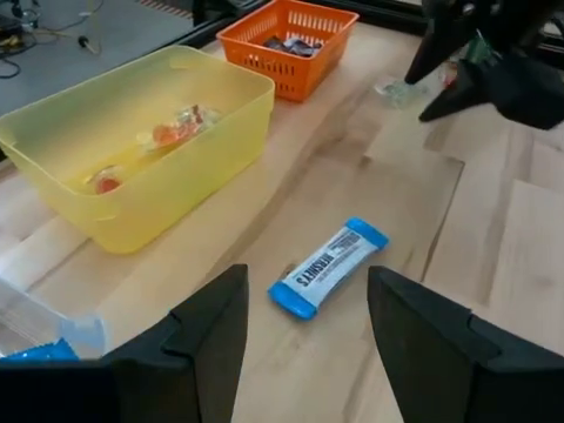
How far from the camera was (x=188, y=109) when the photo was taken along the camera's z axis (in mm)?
344

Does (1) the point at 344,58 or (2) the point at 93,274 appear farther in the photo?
(1) the point at 344,58

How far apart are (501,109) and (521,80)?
0.066 ft

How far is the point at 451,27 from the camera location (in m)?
0.332

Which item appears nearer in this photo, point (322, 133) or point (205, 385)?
point (205, 385)

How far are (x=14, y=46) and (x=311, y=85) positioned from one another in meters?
2.806

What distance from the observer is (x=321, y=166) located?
0.346 meters

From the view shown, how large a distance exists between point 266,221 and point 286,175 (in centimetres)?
5.7

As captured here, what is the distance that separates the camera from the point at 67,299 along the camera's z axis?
0.240 meters

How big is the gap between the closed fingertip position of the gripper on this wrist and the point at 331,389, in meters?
0.129

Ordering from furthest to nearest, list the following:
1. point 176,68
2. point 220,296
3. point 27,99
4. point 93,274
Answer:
point 27,99 → point 176,68 → point 93,274 → point 220,296

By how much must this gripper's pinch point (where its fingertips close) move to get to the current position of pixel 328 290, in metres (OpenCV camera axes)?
(0.021, 0.030, 0.133)

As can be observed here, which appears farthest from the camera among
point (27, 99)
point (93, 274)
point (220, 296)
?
point (27, 99)

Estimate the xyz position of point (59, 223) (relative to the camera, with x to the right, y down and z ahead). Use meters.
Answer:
(-0.169, 0.009, 0.284)

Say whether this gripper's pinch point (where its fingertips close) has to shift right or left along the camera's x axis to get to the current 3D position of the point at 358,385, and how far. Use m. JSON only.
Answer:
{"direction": "right", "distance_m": 0.035}

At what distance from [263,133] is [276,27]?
0.239 meters

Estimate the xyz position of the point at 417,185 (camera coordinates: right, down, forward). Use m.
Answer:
(0.118, -0.023, 0.334)

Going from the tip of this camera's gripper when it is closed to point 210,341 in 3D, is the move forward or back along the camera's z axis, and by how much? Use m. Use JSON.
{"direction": "back", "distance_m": 0.045}

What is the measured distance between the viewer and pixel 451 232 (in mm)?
298

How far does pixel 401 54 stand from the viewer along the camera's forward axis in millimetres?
519

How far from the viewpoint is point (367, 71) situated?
0.481 metres

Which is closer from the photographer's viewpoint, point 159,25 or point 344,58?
point 344,58

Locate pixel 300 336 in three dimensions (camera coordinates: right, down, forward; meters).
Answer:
(0.011, 0.076, 0.231)

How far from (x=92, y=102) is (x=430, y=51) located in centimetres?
30.2

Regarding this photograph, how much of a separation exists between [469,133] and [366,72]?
15.4 cm

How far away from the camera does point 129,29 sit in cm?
264.2

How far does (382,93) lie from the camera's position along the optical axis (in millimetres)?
445
